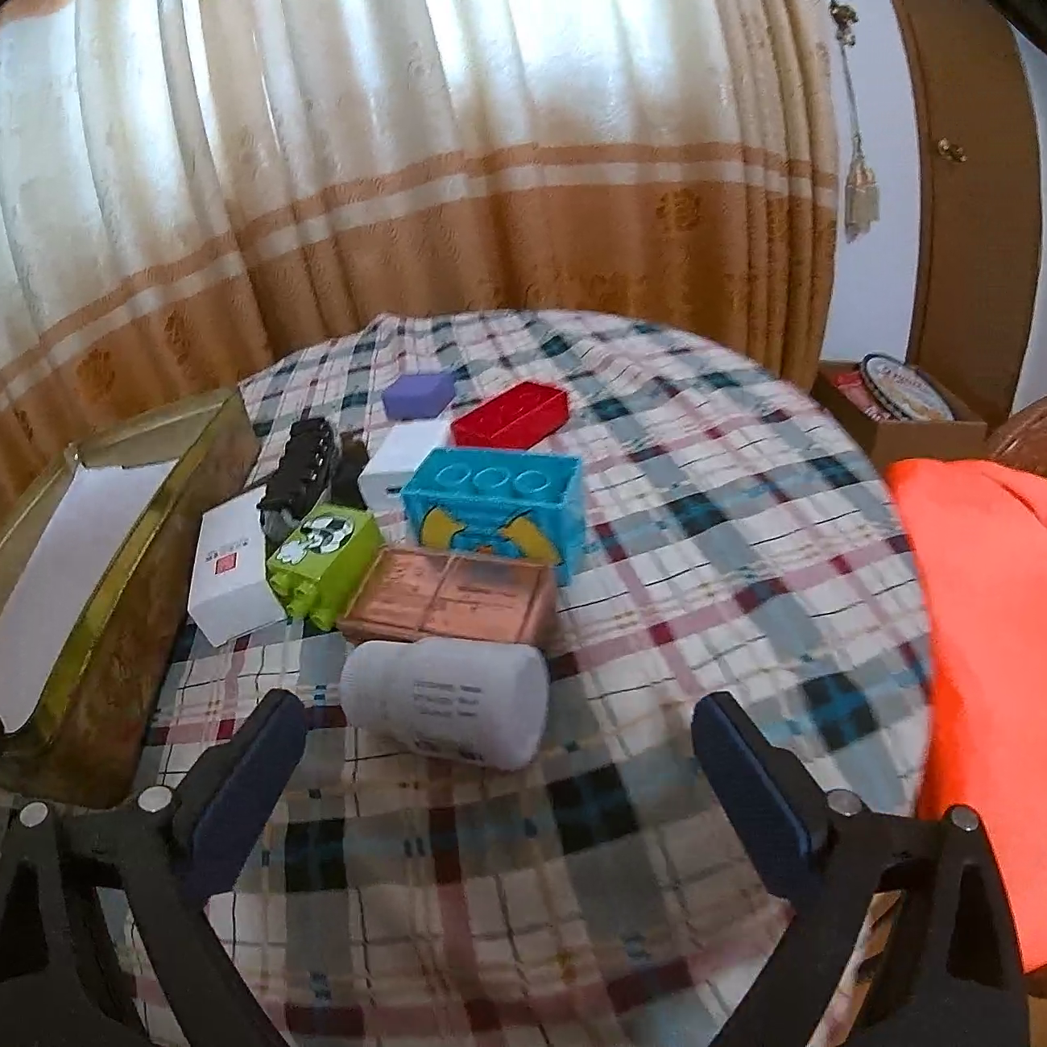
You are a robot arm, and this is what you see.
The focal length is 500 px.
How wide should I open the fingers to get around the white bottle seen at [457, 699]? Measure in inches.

1.3 in

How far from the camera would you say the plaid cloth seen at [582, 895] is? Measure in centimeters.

10.0 cm

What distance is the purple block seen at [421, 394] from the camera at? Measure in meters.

0.305 m

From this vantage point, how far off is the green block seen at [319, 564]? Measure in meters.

0.177 m

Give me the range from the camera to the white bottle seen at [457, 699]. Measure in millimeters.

122 mm

